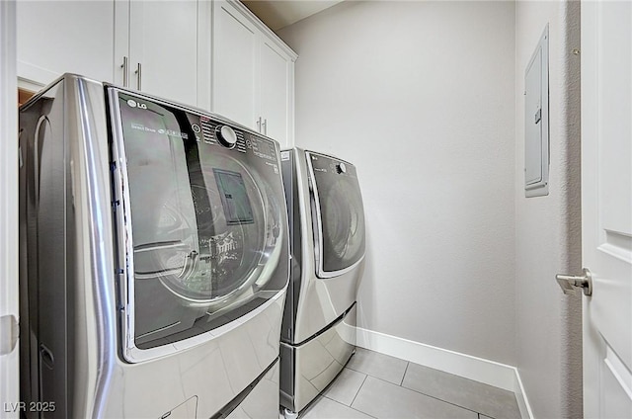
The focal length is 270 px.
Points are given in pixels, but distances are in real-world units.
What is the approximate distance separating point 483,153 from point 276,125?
1584mm

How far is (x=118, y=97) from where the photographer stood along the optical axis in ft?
2.18

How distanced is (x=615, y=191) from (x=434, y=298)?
5.23 ft

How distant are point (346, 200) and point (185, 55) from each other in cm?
129

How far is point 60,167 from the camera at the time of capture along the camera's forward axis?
64 centimetres

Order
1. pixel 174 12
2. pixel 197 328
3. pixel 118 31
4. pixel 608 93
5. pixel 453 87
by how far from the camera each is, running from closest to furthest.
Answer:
pixel 608 93, pixel 197 328, pixel 118 31, pixel 174 12, pixel 453 87

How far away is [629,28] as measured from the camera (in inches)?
18.4

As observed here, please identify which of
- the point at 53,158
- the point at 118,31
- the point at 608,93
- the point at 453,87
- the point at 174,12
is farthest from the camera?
the point at 453,87

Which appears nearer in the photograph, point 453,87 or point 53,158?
point 53,158

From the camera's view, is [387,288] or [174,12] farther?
[387,288]

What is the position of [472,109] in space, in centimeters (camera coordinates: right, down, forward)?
(104, -67, 182)

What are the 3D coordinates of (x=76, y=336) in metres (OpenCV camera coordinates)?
(-0.53, 0.28, 0.60)

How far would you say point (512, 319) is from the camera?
1717 mm

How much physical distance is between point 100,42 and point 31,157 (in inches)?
32.6

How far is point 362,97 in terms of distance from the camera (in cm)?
222

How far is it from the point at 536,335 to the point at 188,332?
4.67 feet

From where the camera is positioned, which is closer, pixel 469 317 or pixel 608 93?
pixel 608 93

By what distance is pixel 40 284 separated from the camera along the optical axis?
730 millimetres

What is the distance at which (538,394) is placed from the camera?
119 cm

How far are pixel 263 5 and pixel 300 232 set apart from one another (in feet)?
6.92

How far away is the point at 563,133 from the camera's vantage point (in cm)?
89

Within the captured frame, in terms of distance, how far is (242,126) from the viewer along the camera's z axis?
1017 mm

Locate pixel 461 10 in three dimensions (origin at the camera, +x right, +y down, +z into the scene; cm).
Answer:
(98, -134, 184)
